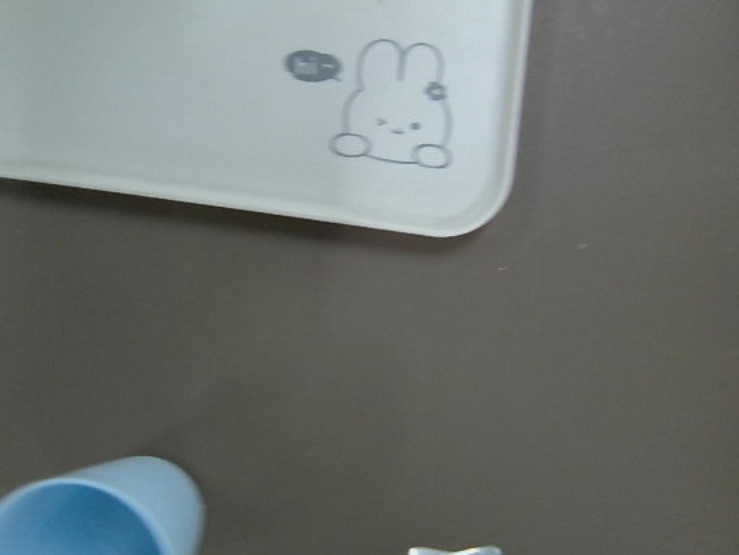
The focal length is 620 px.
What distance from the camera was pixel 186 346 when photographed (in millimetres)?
306

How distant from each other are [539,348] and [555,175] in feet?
0.288

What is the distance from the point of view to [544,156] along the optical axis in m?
0.315

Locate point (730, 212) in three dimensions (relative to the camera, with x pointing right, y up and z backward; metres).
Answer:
(0.182, 0.033, -0.315)

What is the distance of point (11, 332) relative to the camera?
0.305 meters

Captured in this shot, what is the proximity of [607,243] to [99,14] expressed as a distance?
0.284 m

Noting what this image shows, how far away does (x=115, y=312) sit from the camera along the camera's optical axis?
307mm

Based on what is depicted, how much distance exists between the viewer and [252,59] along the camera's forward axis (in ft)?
1.032

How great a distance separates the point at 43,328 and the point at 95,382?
0.038 metres

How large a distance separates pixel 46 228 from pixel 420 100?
20.1 centimetres

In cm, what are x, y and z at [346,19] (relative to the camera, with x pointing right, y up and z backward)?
(-1.2, 13.2, -31.7)

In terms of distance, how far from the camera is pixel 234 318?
30.8cm

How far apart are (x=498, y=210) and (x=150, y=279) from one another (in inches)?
7.03

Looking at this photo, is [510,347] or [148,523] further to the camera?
[510,347]

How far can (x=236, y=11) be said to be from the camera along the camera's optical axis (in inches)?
12.44

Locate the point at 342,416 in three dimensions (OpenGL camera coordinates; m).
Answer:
(-0.014, -0.069, -0.306)

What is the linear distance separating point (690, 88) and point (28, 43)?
33.9cm

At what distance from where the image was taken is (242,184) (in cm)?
31.0

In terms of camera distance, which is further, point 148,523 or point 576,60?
point 576,60

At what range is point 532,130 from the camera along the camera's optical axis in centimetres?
31.5

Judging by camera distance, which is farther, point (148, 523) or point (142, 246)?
point (142, 246)
